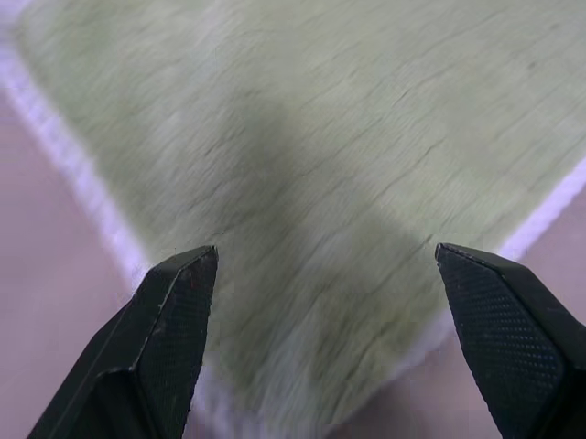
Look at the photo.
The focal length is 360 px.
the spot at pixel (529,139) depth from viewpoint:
154mm
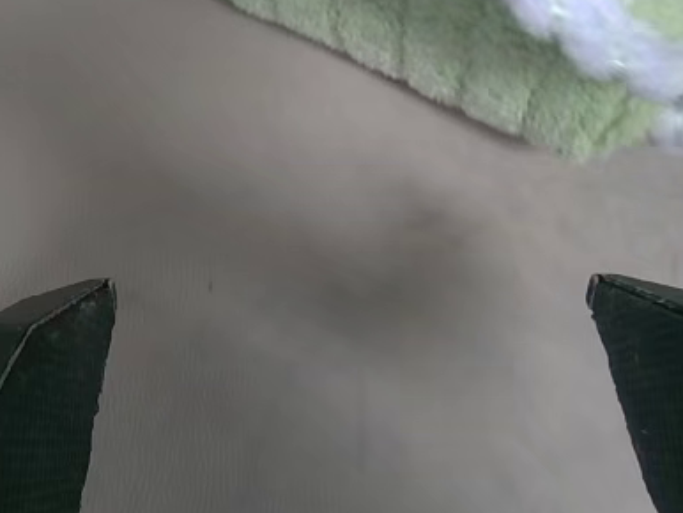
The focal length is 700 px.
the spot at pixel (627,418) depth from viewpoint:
97mm
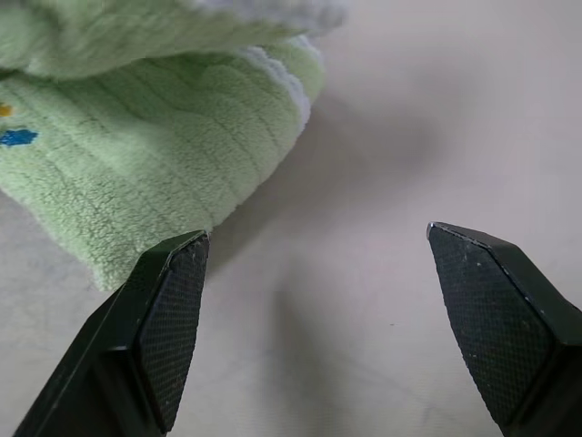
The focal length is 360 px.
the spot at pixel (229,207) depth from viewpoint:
116mm
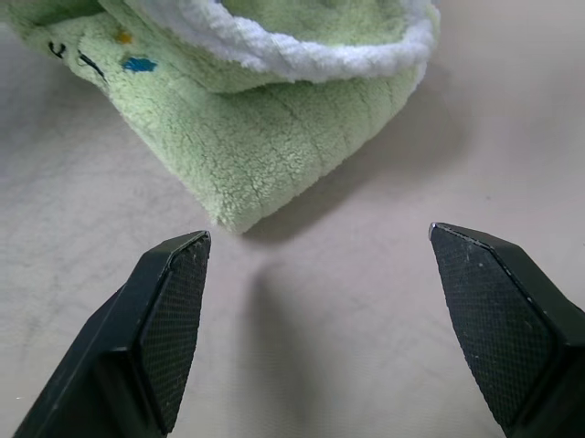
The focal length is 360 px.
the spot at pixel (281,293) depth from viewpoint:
111mm
